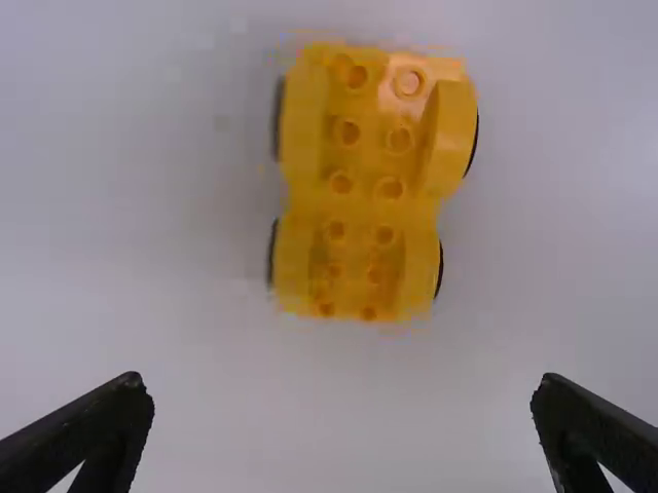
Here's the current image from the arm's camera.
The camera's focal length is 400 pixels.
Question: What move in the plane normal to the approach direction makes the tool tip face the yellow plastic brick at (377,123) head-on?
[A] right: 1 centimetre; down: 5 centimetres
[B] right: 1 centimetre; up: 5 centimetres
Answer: B

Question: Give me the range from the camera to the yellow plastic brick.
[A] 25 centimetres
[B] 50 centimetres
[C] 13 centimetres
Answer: C

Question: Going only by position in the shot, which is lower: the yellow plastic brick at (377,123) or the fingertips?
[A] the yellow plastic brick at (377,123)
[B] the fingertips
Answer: B

